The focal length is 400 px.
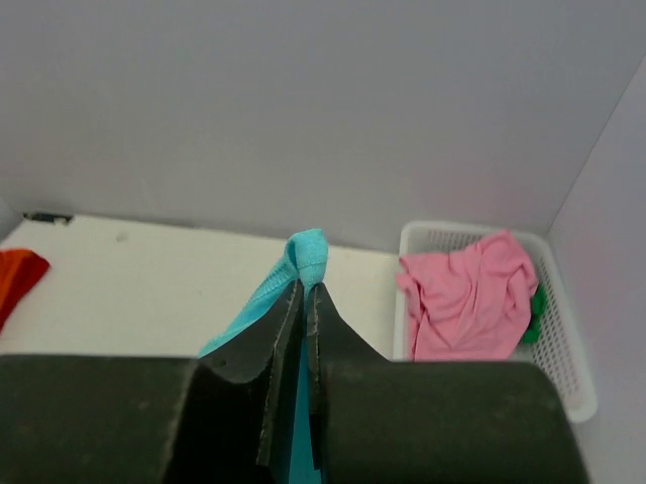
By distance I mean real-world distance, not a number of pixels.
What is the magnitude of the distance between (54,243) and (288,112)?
2.064ft

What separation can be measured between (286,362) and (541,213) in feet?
2.421

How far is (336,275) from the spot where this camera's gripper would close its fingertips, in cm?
65.0

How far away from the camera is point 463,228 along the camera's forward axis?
2.426ft

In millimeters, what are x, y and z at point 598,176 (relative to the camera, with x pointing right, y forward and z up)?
(403, 574, 104)

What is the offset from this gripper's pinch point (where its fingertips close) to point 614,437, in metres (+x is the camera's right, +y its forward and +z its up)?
(0.357, 0.323, -0.212)

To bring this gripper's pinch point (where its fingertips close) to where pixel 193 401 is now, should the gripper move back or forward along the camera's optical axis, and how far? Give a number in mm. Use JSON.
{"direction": "back", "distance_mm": 117}

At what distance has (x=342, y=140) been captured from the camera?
0.672 metres

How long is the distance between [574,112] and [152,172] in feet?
2.476

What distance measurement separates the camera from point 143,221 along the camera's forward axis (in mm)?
924

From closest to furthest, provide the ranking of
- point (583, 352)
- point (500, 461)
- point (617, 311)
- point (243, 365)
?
point (500, 461) < point (243, 365) < point (617, 311) < point (583, 352)

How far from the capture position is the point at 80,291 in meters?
0.784

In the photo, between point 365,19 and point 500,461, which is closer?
point 500,461

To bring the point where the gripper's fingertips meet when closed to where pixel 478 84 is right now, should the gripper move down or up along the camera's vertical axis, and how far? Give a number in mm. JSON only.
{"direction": "up", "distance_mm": 252}

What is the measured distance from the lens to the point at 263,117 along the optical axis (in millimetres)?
668

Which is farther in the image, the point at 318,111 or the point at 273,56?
the point at 318,111

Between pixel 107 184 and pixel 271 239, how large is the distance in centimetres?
37.4

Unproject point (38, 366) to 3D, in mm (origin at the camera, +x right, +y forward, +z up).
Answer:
(-25, 34, -10)

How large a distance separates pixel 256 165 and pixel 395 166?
257mm

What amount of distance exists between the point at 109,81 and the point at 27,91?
0.576 feet

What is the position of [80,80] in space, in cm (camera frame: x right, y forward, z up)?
(-42.2, 67.8, 29.1)

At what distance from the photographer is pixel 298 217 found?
32.31 inches

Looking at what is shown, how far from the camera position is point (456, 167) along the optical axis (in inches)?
26.33

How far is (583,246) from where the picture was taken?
1.949 ft

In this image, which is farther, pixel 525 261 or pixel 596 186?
pixel 525 261

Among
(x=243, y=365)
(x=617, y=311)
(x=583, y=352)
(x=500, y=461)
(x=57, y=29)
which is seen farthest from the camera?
(x=57, y=29)

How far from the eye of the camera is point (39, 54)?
655 mm
